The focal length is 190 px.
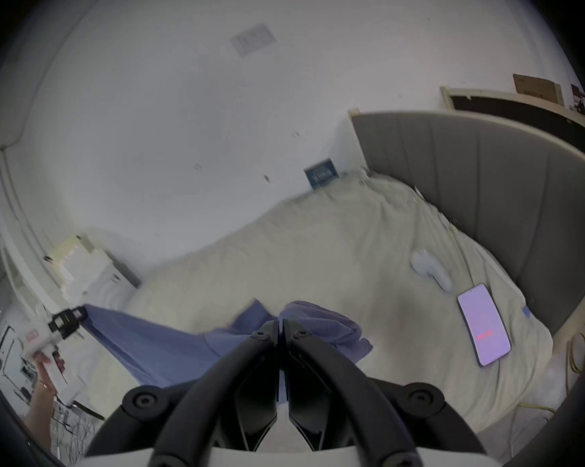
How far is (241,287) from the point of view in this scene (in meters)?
0.680

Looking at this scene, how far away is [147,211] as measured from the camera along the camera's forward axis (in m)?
1.152

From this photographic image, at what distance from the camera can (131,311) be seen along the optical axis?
38.08 inches

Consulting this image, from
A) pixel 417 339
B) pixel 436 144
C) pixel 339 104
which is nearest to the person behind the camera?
pixel 417 339

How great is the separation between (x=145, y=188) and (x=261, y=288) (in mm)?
1137

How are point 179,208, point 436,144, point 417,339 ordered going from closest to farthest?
point 417,339 < point 436,144 < point 179,208

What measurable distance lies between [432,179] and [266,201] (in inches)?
37.00

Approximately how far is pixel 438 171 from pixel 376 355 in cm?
47.5

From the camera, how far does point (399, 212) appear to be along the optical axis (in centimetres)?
56.8

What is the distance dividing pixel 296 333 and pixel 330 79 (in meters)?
1.204

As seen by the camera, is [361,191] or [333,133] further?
[333,133]

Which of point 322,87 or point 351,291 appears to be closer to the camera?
point 351,291

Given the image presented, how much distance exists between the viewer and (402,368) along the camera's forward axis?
265mm

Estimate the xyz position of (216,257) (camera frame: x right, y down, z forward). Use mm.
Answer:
(-418, 130, 1001)

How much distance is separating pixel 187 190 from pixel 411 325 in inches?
51.41

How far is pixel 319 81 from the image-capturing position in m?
0.849

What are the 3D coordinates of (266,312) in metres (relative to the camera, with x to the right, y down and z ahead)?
(-0.073, 0.227, 0.519)

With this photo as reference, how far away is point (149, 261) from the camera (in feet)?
4.503

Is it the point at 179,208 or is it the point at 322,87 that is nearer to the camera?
the point at 322,87

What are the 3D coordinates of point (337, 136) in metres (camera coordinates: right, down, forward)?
(0.265, -0.571, 1.018)

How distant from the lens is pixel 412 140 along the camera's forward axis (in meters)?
0.462

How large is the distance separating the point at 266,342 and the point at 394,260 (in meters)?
0.465

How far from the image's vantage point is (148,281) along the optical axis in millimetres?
1258
